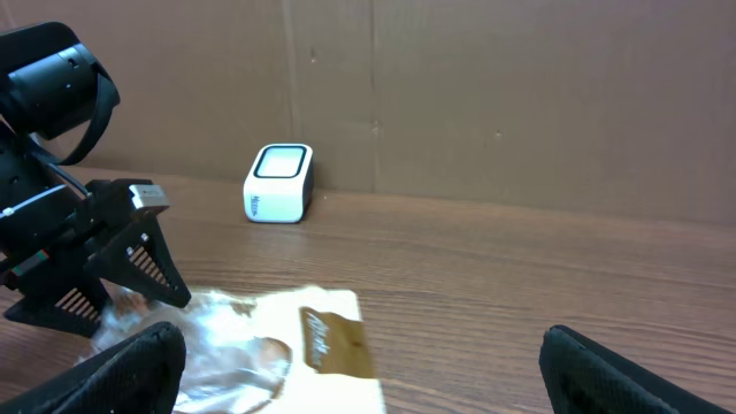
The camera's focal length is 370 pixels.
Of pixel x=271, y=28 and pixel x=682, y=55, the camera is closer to pixel x=682, y=55.
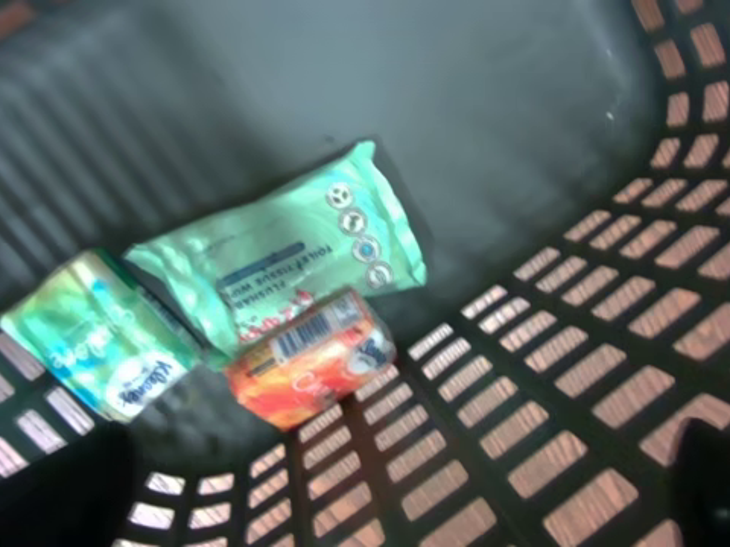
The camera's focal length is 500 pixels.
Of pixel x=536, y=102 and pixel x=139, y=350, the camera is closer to pixel x=139, y=350.
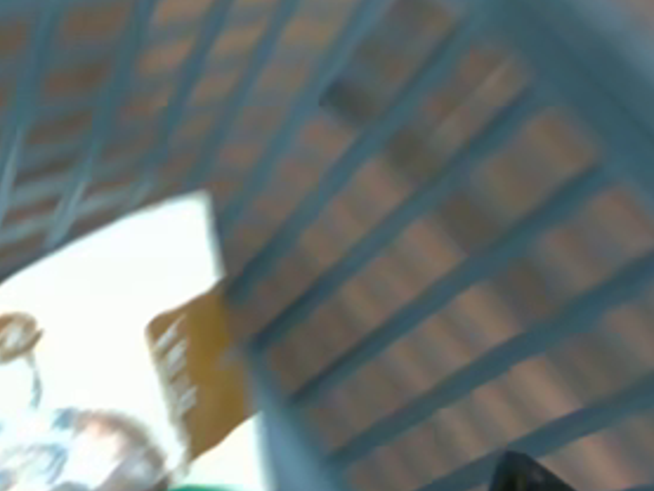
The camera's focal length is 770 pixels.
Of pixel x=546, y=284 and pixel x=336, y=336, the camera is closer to pixel x=546, y=284.
